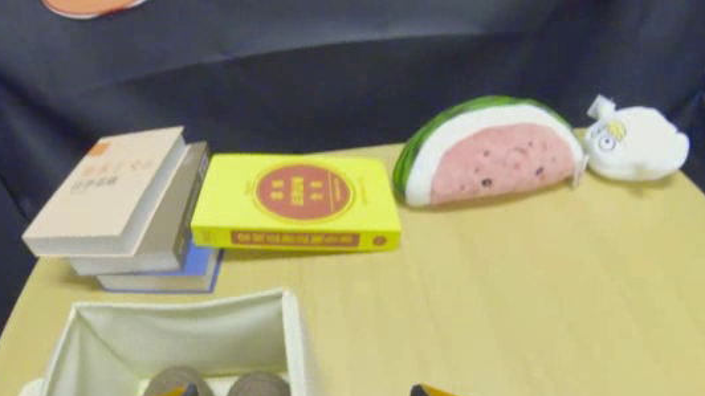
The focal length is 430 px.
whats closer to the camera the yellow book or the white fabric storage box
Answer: The white fabric storage box is nearer.
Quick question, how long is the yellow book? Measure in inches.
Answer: About 10.6 inches.
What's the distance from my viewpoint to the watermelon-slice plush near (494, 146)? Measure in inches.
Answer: It's 21.8 inches away.
